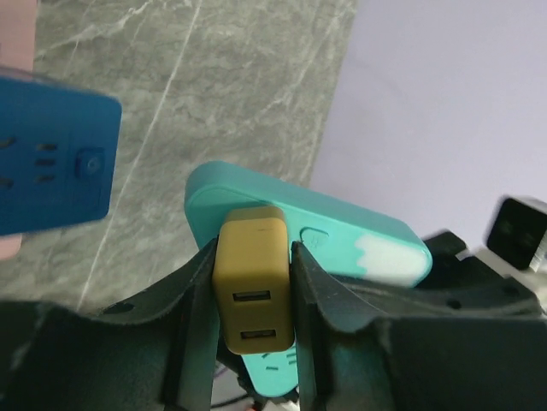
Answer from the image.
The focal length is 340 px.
- hey which is further back, point <544, 253> or point <404, 302>
a: point <544, 253> b: point <404, 302>
- a
- How far from point <104, 280> is point <544, 253>?
a: 133 cm b: 66 cm c: 33 cm
- c
- So how far away from us is the yellow plug at <250, 291> in this picture?
a: 24 cm b: 5 cm c: 2 cm d: 11 cm
- d
